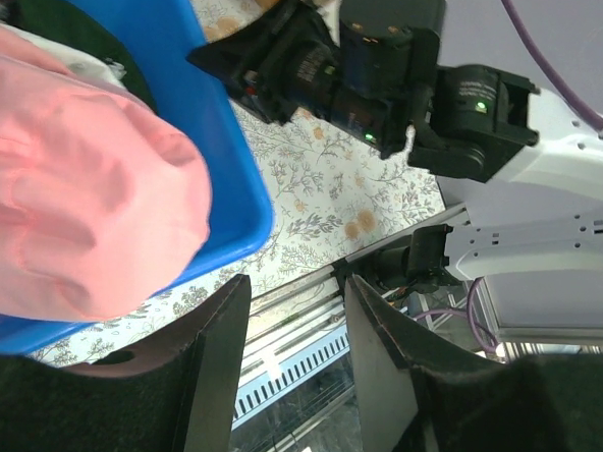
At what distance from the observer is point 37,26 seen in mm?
382

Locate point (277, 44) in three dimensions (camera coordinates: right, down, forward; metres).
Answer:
(-0.019, -0.147, 0.323)

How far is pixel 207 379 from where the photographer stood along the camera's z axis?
0.287 ft

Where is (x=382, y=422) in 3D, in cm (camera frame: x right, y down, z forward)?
(1.8, 4.3, 8.4)

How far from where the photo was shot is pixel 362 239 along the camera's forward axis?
645 millimetres

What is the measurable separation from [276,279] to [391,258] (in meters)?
0.185

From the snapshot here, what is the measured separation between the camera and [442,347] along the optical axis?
8.1 centimetres

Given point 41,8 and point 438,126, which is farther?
point 41,8

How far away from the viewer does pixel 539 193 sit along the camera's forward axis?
0.736m

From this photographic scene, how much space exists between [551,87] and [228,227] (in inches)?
24.19

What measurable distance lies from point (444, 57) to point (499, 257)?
1.618 ft

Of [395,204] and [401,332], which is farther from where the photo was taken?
[395,204]

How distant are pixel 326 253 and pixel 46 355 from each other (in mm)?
366

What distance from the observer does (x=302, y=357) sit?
53.2cm

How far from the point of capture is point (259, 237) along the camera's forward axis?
14.25 inches

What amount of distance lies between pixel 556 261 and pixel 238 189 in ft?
1.148

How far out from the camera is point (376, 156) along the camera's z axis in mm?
706

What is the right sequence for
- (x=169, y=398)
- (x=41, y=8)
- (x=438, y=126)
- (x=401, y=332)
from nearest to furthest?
(x=169, y=398) < (x=401, y=332) < (x=438, y=126) < (x=41, y=8)

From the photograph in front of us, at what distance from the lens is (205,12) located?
54.6cm

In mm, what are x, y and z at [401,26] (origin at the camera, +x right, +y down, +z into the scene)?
(59, -117, 233)

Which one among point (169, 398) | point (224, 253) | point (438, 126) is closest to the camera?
point (169, 398)

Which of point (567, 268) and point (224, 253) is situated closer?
point (224, 253)

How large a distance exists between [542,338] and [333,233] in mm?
525
